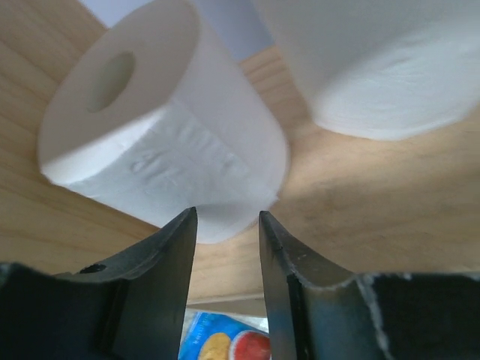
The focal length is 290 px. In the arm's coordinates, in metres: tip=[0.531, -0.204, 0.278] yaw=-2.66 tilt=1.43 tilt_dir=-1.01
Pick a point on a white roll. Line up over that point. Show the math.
White roll: at (161, 127)
Where the gripper would land: (260, 240)
Offset right in the picture: about 0.001 m
Offset up in the picture: about 0.015 m
Picture right, in the arm's axes = (cos(yaw), sin(yaw)) = (cos(-2.66), sin(-2.66)) = (-0.886, -0.463)
Picture up, in the arm's axes = (-sin(yaw), cos(yaw)) = (0.463, -0.886)
Move = offset right * picture right + offset up * picture up = 0.001 * (-0.886, -0.463) + 0.015 * (0.463, -0.886) = (0.006, -0.014) m
New position = tip + move = (0.531, -0.204) + (0.006, -0.014) = (0.537, -0.218) m
Distance to move = sqrt(0.006^2 + (-0.014)^2) = 0.015 m
Already lined up (within 0.02 m)? 0.015 < 0.02, so yes
